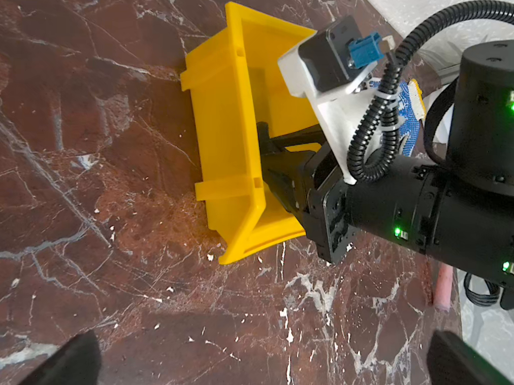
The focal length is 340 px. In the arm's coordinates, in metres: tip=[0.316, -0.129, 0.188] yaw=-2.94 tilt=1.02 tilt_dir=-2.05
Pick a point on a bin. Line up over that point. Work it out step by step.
Bin: pixel (232, 79)
Going straight down, the gripper lands at: (64, 297)
Error right in the image ≈ 0.073 m
Error up in the image ≈ 0.139 m
Image right, in the arm's axes = (cos(yaw), sin(yaw)) = (cos(-2.94), sin(-2.94)) = (-0.980, -0.200)
Image up, in the arm's axes = (-sin(yaw), cos(yaw)) = (0.200, -0.980)
Move = error right × image right + error up × image up = 0.073 × (-0.980, -0.200) + 0.139 × (0.200, -0.980) = (-0.044, -0.151) m
Goal = tip + move = (0.316, -0.129) + (-0.044, -0.151) = (0.272, -0.280) m
Distance to move = √((-0.044)² + (-0.151)²) = 0.157 m
Lined up already (within 0.02 m)? 0.157 ≥ 0.02, so no
